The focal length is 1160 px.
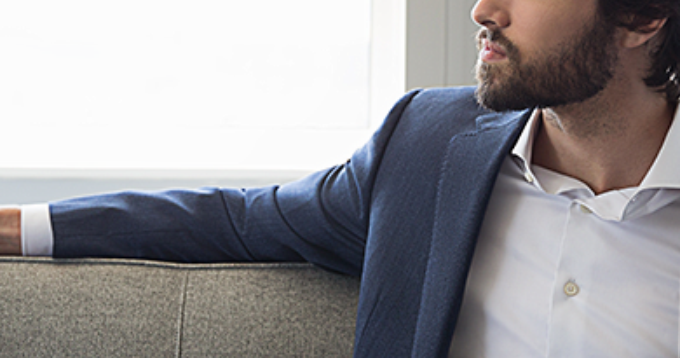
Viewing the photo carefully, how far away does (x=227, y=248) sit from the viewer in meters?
1.48

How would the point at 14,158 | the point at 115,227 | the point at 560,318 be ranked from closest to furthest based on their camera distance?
the point at 560,318 < the point at 115,227 < the point at 14,158

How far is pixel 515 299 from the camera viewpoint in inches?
50.1

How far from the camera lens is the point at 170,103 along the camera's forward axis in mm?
2651

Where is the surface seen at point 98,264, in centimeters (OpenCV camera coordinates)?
(-30, 11, 144)

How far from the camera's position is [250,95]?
265 cm

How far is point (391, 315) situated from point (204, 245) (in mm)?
310

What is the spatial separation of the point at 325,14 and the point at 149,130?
477 mm

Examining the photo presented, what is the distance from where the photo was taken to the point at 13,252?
146cm

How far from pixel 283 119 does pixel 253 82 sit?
0.11 m

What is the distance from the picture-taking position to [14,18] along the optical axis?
263 cm

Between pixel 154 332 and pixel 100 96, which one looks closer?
pixel 154 332

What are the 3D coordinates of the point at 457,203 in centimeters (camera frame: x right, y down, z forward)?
(13, 3, 129)

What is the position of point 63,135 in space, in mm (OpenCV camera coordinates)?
(-637, -100, 2644)

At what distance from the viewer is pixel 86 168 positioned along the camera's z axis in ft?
7.89

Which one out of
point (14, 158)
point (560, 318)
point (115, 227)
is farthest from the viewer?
point (14, 158)

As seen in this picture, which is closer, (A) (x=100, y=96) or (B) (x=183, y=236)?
(B) (x=183, y=236)

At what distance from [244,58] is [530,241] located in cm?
146

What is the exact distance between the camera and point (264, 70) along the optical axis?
2.65 m

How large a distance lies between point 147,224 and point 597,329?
57 centimetres

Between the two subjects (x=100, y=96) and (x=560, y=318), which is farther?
(x=100, y=96)

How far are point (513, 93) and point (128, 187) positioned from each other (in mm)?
1305

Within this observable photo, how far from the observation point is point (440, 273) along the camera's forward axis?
4.12ft
